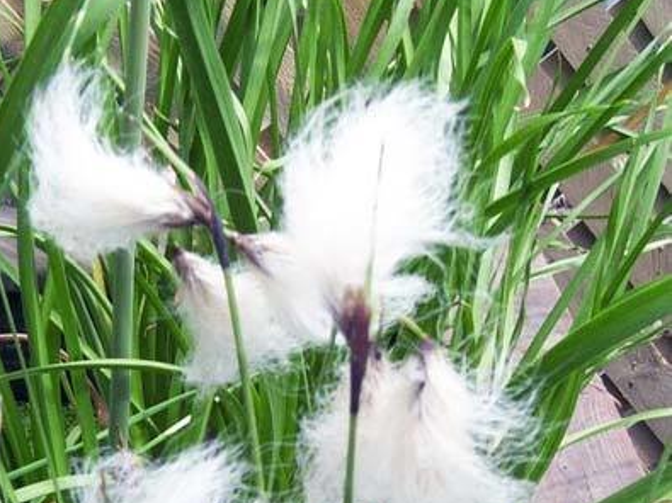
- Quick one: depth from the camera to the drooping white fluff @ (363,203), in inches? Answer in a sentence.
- Looking through the camera, the drooping white fluff @ (363,203) is about 14.2 inches away.
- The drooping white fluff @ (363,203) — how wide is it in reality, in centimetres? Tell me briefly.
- Width-wise, the drooping white fluff @ (363,203) comes in at 3.4 centimetres.
